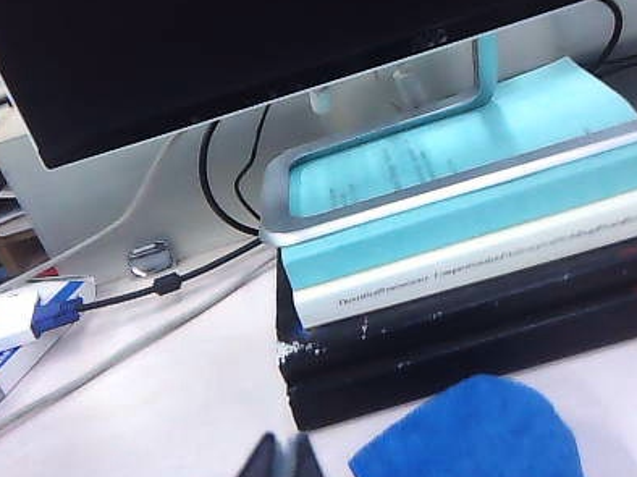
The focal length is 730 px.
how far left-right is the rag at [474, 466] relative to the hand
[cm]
6.6 cm to the right, roughly.
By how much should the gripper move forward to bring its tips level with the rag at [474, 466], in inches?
Looks like 6.8 in.
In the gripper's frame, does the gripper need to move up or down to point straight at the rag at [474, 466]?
Go down.
